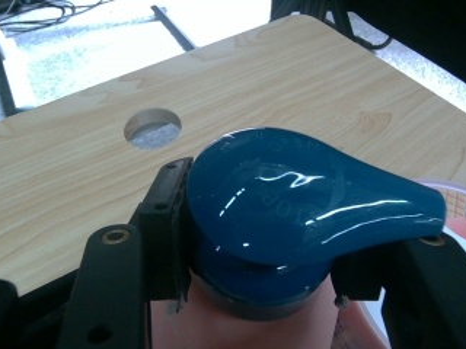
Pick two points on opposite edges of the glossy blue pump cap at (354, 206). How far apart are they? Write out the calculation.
True span ~ 5.7 cm
Edge pixels: (196, 224), (442, 196)
Span in pixels = sqrt((442 - 196)**2 + (224 - 196)**2) = 248 px
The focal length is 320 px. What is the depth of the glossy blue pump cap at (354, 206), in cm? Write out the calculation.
Distance = focal length * true span / span in pixels = 320 * 5.7 / 248 = 7.4 cm
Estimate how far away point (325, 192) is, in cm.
7.2
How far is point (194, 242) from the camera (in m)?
0.09
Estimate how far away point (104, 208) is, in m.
0.23
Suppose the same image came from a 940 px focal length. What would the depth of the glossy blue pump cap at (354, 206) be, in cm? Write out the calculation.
Distance = focal length * true span / span in pixels = 940 * 5.7 / 248 = 21.6 cm
